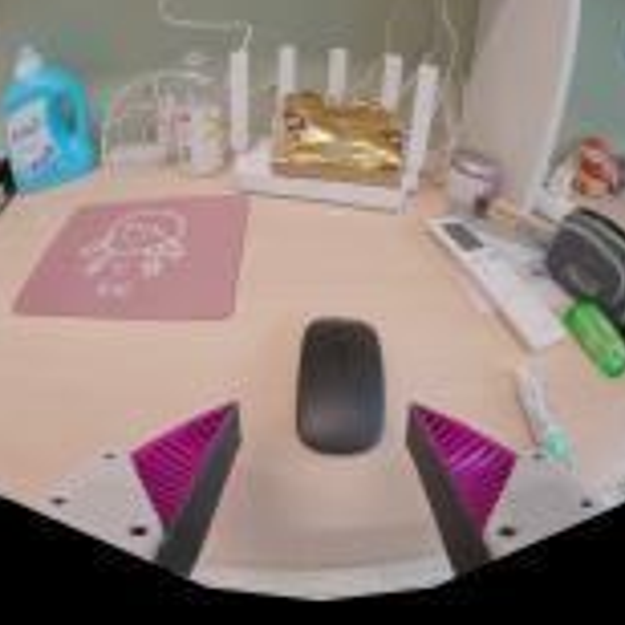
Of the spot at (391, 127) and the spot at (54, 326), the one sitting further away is the spot at (391, 127).
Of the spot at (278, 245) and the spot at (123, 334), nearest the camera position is the spot at (123, 334).
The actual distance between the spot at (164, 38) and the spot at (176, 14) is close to 5 cm.
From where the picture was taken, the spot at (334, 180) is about 40 cm away.
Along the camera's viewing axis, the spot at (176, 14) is 38 cm out.
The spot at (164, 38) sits 41 cm from the camera.
